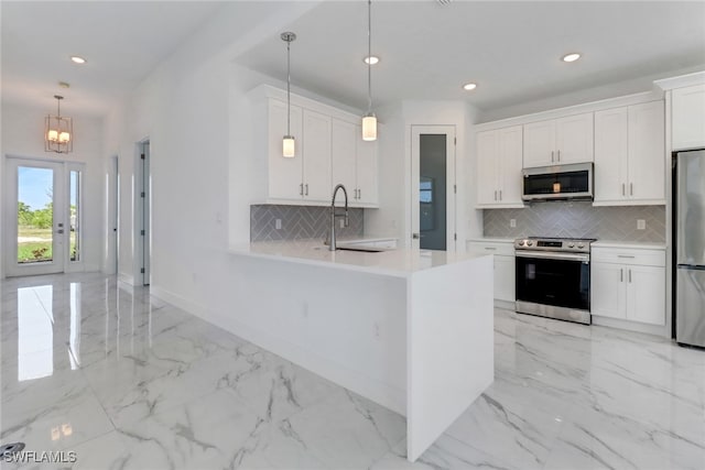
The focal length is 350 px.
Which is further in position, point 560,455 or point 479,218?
point 479,218

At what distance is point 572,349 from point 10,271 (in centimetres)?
876

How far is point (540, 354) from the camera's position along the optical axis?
9.52 feet

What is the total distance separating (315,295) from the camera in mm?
2594

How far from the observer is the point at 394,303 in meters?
2.10

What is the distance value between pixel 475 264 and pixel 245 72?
111 inches

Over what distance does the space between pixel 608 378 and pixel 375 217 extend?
124 inches

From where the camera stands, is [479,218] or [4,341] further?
[479,218]

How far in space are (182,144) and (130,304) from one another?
211 cm

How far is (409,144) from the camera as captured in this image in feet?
15.2

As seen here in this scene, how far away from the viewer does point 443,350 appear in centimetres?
186

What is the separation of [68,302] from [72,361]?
243 centimetres

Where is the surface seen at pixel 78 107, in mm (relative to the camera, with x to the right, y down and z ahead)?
(-4938, -2305, 6367)

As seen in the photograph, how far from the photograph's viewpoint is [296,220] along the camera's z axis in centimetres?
401

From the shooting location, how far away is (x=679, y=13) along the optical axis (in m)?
2.69

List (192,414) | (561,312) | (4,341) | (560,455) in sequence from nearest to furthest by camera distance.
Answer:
1. (560,455)
2. (192,414)
3. (4,341)
4. (561,312)

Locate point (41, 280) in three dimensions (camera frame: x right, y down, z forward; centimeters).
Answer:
(-538, 78, 611)

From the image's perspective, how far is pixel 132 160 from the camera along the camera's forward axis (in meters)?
5.48

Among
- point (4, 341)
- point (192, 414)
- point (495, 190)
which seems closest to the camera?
point (192, 414)

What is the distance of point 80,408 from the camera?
2.02 metres

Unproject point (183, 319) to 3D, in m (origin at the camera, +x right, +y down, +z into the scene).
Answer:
(-1.80, 0.90, 3.75)

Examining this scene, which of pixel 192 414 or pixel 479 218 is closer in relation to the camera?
pixel 192 414

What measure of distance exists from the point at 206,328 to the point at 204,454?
1.98 metres
